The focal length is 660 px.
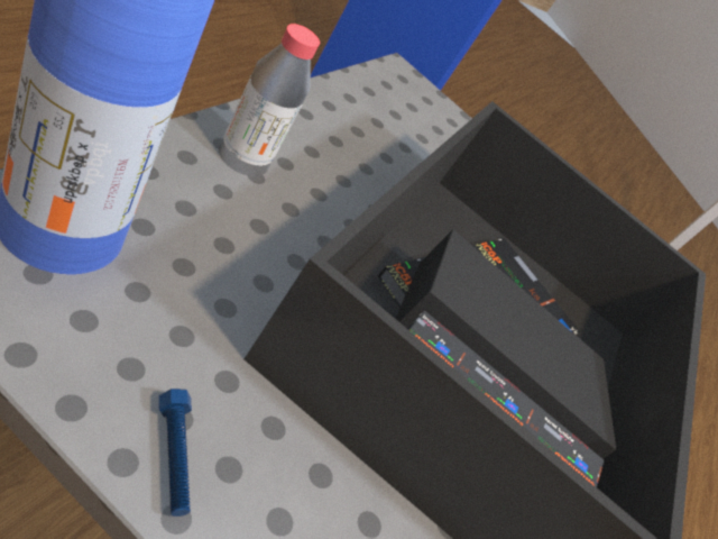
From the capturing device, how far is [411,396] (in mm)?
442

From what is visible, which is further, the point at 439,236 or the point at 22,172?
the point at 439,236

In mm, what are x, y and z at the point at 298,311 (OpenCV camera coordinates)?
(-41, 29, 454)

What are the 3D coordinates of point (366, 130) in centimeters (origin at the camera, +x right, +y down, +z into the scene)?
(0.9, -16.8, 80.5)

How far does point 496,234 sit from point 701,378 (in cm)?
217.5

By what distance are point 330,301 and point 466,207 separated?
401 millimetres

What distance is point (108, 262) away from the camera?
19.61 inches

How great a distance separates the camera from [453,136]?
2.085ft

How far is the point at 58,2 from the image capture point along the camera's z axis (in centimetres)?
34.5

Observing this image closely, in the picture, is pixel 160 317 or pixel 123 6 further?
pixel 160 317

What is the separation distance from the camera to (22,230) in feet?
1.478

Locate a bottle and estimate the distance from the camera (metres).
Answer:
[269, 103], 0.587 metres

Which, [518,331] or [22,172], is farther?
[518,331]

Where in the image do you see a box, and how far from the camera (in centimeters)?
(514, 337), 54.1 centimeters

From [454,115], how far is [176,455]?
0.681 meters

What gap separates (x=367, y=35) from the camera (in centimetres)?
235.9

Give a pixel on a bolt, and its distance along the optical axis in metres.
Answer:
(177, 447), 0.419 metres

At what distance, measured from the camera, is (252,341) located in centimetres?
51.8

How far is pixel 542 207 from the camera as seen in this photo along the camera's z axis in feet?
2.481

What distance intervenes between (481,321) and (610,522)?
0.172 metres
